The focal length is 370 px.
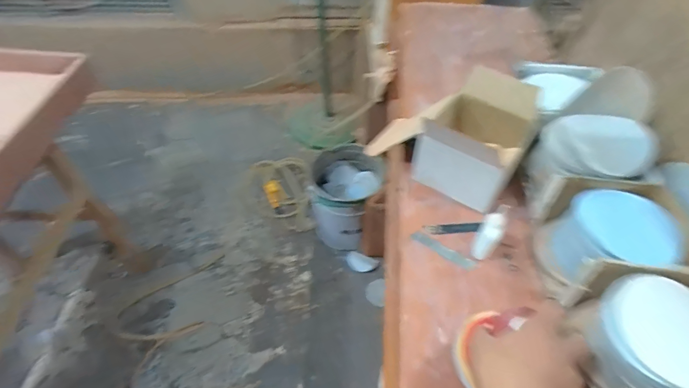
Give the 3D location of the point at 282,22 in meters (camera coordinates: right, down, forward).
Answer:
(-0.315, -0.873, 1.907)

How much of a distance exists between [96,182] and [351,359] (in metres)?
1.43

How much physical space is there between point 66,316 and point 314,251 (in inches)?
37.93

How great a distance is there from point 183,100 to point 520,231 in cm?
207.9

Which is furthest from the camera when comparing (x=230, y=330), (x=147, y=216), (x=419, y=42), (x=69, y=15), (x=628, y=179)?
(x=69, y=15)

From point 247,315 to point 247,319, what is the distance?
16mm

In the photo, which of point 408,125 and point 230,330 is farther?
point 230,330

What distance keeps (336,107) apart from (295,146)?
0.34 metres

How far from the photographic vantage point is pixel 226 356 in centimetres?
133.5

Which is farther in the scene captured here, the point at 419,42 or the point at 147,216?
the point at 147,216

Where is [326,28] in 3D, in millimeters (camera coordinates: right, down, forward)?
(-93, -840, 1894)

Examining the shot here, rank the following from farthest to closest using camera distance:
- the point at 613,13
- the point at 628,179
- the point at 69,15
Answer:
1. the point at 69,15
2. the point at 613,13
3. the point at 628,179

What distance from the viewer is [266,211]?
168.9cm

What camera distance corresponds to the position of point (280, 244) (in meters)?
1.60

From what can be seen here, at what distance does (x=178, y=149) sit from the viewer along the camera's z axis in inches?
80.09

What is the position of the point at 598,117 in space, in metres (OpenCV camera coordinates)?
(0.371, -0.112, 0.546)

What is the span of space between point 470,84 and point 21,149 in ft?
3.23

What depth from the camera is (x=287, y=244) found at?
1.60 m

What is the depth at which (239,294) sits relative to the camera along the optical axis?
147.5 cm

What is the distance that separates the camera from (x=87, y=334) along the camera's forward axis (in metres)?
1.39

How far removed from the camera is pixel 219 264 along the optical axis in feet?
5.07

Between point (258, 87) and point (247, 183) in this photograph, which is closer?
point (247, 183)

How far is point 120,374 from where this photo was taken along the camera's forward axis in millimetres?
1352
